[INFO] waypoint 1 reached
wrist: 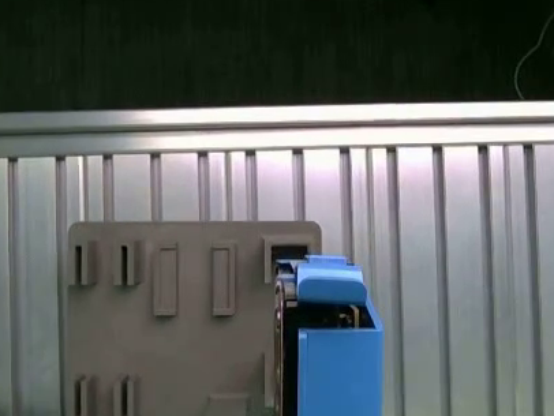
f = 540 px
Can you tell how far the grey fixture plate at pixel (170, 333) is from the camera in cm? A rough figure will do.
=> 44 cm
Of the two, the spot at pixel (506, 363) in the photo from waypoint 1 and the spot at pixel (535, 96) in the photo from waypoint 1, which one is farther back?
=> The spot at pixel (535, 96) in the photo from waypoint 1
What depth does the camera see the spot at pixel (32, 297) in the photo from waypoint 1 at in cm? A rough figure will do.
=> 45 cm
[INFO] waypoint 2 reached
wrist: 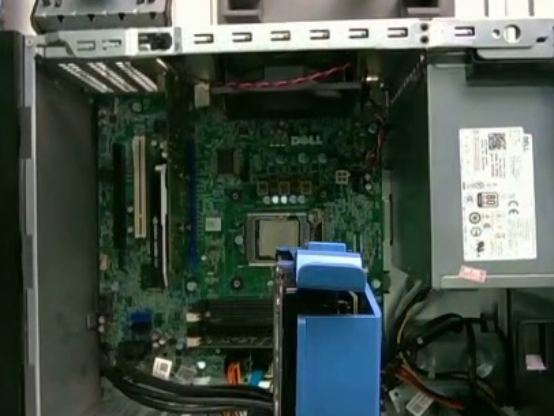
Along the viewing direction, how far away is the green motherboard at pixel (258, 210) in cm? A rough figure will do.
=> 46 cm
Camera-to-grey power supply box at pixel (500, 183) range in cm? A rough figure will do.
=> 31 cm
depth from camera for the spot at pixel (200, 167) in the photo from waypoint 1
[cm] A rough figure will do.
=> 45 cm
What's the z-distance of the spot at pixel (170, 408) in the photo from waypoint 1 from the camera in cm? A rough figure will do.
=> 44 cm
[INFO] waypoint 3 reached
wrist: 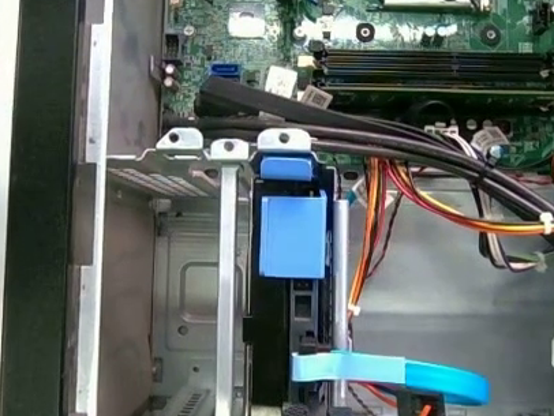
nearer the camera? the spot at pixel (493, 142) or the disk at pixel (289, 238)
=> The disk at pixel (289, 238)
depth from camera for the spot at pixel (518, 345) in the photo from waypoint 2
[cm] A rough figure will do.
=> 31 cm
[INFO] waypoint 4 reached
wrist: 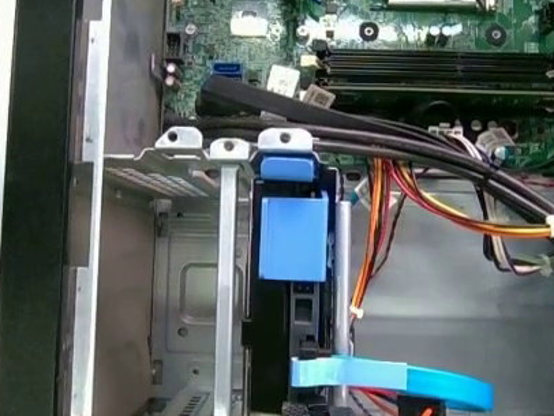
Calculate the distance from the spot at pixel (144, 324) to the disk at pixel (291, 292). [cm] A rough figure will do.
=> 15 cm
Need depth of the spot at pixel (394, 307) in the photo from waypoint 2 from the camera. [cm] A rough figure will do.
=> 46 cm
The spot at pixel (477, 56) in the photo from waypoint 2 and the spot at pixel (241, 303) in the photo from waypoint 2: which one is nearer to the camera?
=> The spot at pixel (477, 56) in the photo from waypoint 2
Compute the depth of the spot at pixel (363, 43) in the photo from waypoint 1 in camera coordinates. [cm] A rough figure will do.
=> 127 cm
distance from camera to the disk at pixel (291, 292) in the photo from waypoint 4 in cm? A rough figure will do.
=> 17 cm
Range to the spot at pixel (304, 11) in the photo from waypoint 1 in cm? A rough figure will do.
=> 127 cm
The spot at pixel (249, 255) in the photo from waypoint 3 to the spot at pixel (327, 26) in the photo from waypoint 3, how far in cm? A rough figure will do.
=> 19 cm
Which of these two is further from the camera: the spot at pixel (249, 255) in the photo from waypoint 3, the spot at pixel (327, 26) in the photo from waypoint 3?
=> The spot at pixel (327, 26) in the photo from waypoint 3
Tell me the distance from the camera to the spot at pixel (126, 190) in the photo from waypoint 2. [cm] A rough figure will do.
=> 46 cm
